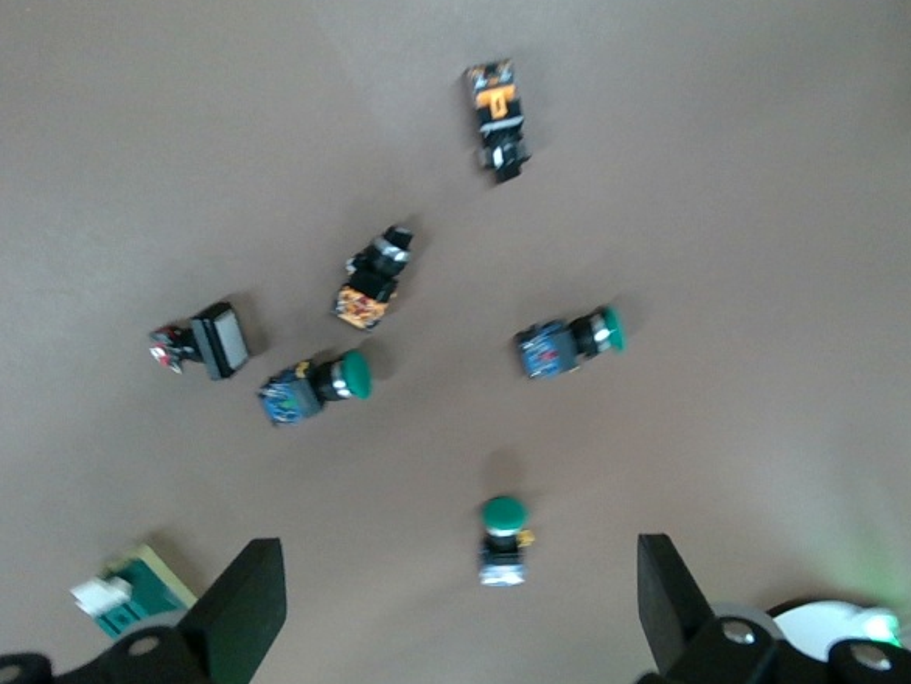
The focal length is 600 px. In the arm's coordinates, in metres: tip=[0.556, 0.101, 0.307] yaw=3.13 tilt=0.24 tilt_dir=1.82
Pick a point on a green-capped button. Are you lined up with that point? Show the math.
Green-capped button: at (501, 527)
Where the gripper would land: (454, 265)
Gap right in the image ≈ 0.031 m
Gap up in the image ≈ -0.220 m
Image right, in the arm's axes = (cos(yaw), sin(yaw)) = (cos(3.13), sin(3.13)) = (-1.000, 0.012)
Image up, in the arm's axes = (-sin(yaw), cos(yaw)) = (-0.012, -1.000)
Move = gap right × image right + gap up × image up = 0.031 × (-1.000, 0.012) + (-0.220) × (-0.012, -1.000) = (-0.028, 0.220) m
Target = tip + move = (0.556, 0.101) + (-0.028, 0.220) = (0.528, 0.321) m
Distance to move = √((-0.028)² + 0.220²) = 0.222 m
Lined up (within 0.02 m)? 0.222 ≥ 0.02, so no
